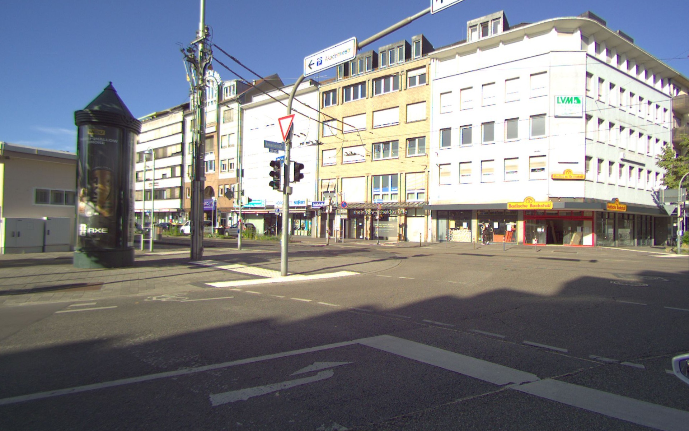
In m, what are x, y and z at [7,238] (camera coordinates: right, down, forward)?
(-12.73, 0.73, 13.23)

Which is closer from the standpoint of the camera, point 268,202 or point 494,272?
point 494,272

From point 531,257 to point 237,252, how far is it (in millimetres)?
12149

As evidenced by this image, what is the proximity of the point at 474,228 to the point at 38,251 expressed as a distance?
27533 mm

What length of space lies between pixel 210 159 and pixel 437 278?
50.9m

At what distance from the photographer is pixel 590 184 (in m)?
27.3

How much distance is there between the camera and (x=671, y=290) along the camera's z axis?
25.5 ft

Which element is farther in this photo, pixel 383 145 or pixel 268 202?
pixel 268 202

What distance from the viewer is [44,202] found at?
14442 mm

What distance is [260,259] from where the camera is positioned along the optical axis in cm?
1233

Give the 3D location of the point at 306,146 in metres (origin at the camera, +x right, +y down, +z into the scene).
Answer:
(-4.68, -7.90, 40.70)

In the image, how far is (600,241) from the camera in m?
28.4

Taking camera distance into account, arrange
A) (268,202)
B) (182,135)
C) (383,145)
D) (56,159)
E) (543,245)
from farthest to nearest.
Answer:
(182,135), (268,202), (383,145), (543,245), (56,159)

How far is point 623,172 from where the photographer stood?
30334 millimetres

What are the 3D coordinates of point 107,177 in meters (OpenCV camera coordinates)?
(-6.99, -1.15, 10.29)

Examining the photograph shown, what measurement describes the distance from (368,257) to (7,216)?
536 inches

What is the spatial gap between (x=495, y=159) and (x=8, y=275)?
29.1 metres

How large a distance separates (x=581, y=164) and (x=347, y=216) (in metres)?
21.2

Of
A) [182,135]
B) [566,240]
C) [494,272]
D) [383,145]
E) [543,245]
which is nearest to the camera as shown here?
[494,272]

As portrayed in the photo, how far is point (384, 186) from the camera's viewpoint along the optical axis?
34.9 metres

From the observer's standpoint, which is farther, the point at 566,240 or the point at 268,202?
the point at 268,202

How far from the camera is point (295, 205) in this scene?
39.6 m

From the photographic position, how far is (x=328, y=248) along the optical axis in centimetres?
1825
